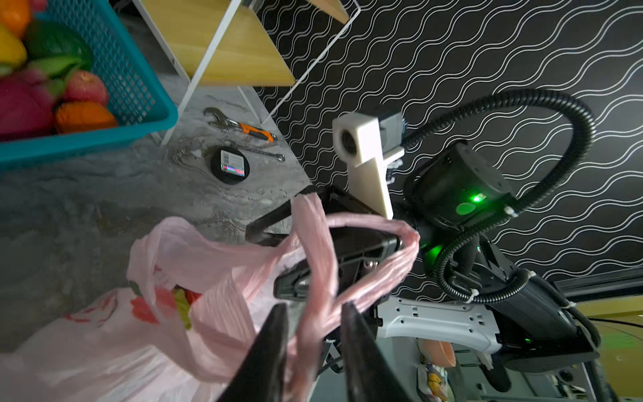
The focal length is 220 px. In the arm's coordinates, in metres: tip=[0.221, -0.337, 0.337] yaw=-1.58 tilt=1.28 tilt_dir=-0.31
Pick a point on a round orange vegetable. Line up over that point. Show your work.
Round orange vegetable: at (79, 116)
Where the gripper would land: (313, 318)
Error right in the picture: about -0.171 m
Error up in the picture: about 0.233 m
Picture right, in the arm's axes = (cos(yaw), sin(yaw)) = (cos(-1.58), sin(-1.58)) = (-0.009, -1.000)
Picture up, in the arm's axes = (-sin(yaw), cos(yaw)) = (1.000, -0.009)
Move = error right * picture right + error up * picture up = -0.171 * (-0.009, -1.000) + 0.233 * (1.000, -0.009) = (0.235, 0.169) m
New position = tip + move = (0.221, -0.337) + (0.235, 0.169) = (0.456, -0.168) m
Length of the move = sqrt(0.235^2 + 0.169^2) = 0.289 m
Lined up before moving (within 0.02 m)? 0.289 >= 0.02, so no
